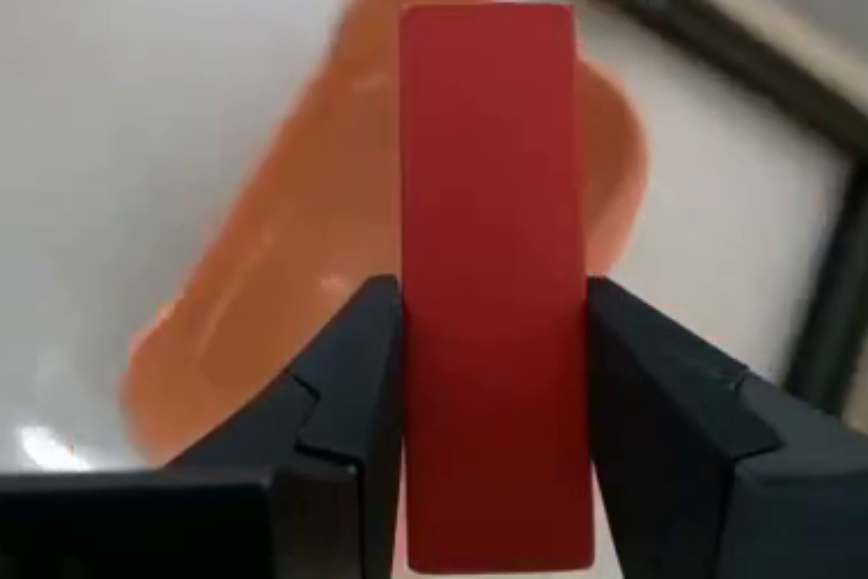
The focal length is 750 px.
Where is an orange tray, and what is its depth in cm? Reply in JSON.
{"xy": [306, 242], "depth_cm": 25.2}
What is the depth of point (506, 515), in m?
0.089
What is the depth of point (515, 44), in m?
0.094
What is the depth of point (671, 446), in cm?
7.0
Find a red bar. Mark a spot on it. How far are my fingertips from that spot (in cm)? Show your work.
Where the fingertips would meet: pixel (509, 321), depth ≈ 10.9 cm
Red bar: pixel (499, 506), depth ≈ 8.9 cm
Forward = object depth − fingertip depth = 8.9 − 10.9 = -2.0 cm
Right of the fingertips ≈ -0.3 cm
Down from the fingertips ≈ 1.9 cm
Distance = √(forward² + right² + down²) = √((-2.0)² + (-0.3)² + 1.9²) = 2.8 cm
